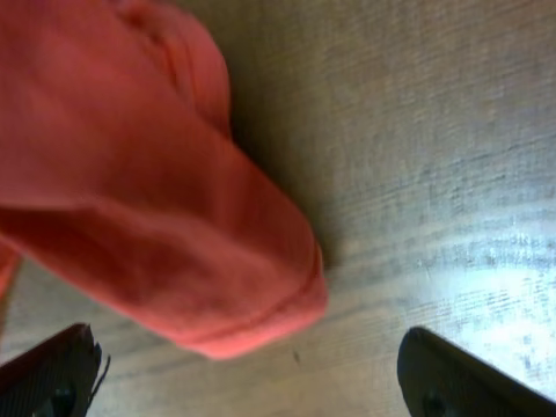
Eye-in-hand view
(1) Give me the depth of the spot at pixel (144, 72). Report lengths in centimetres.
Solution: 8.7
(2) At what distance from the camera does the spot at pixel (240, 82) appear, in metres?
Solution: 0.107
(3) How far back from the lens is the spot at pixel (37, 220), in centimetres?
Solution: 9.8
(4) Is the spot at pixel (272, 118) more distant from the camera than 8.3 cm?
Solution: Yes
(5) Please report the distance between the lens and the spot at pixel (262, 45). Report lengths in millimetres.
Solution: 105
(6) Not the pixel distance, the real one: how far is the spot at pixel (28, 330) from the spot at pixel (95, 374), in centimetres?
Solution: 6.0
